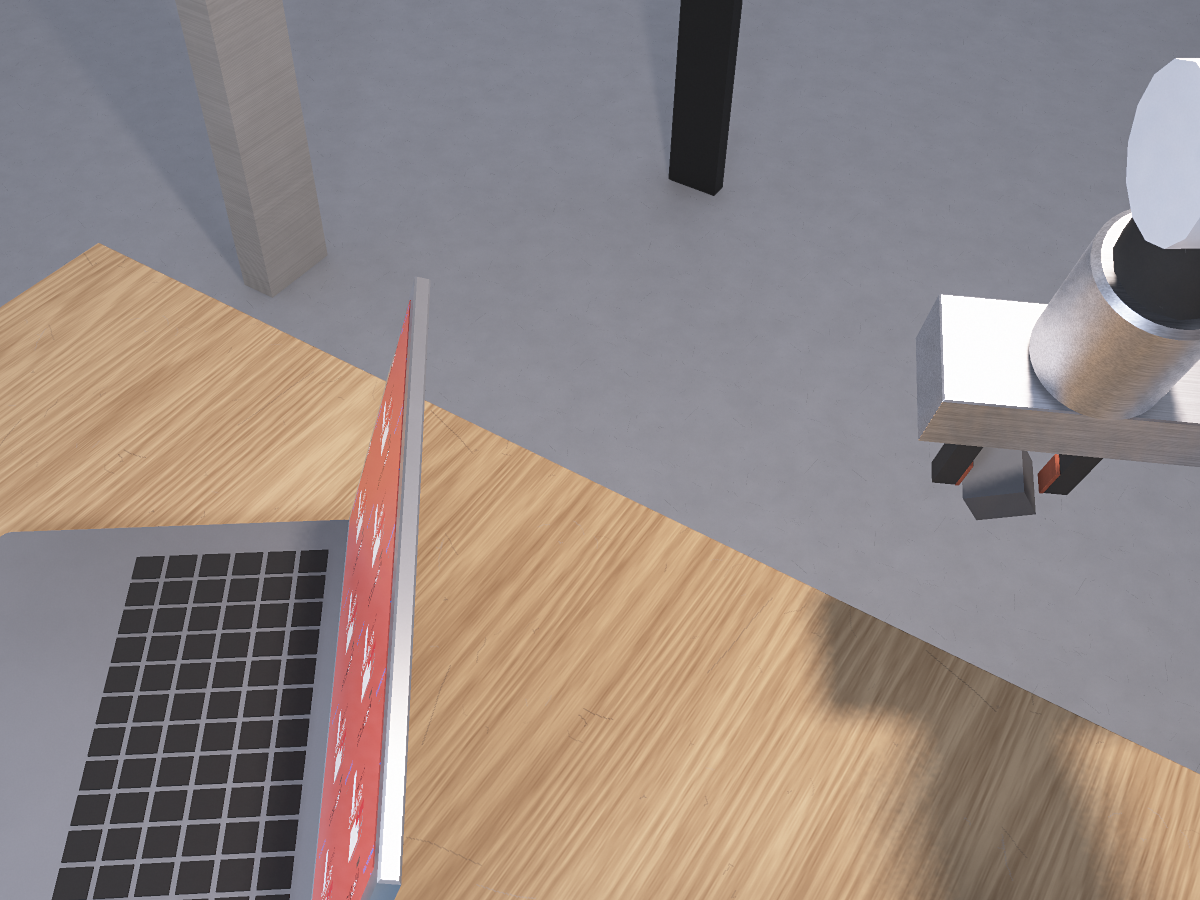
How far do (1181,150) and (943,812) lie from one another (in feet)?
1.186

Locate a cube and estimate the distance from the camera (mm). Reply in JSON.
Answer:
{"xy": [1000, 484], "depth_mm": 656}

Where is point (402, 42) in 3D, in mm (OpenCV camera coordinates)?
(-480, -990, 2985)

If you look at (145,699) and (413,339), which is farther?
(145,699)

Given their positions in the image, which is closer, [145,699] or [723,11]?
[145,699]

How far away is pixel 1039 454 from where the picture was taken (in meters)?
2.069

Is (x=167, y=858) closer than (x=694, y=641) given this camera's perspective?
Yes

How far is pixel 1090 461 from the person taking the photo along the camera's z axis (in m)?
0.631

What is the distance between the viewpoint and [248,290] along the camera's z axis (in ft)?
7.638

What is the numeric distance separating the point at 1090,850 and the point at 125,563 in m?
0.549

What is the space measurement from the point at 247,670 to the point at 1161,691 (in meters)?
1.486

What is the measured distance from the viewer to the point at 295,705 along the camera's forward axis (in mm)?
652

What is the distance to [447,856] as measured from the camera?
1.999ft

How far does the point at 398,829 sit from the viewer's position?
1.355ft

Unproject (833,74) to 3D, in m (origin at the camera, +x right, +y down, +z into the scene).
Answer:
(0.555, -0.892, 2.917)

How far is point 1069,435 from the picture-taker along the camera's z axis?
0.560 metres

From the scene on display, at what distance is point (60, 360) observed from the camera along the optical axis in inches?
33.55

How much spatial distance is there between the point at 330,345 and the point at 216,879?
1.713 metres
